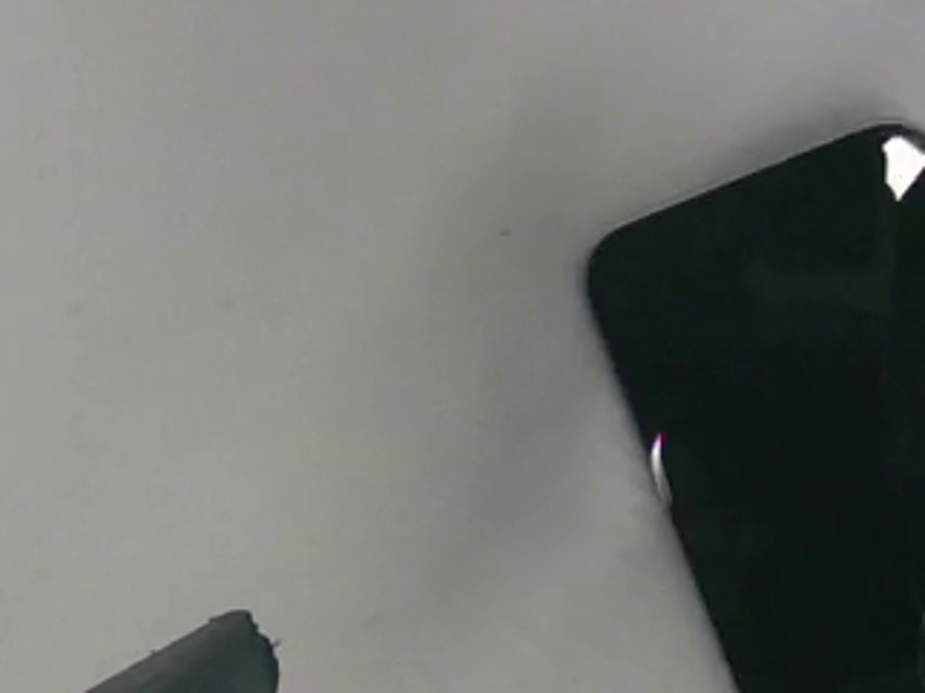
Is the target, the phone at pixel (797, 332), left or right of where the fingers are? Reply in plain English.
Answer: It's right for the phone.
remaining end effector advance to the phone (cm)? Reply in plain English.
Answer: About 7 centimetres.
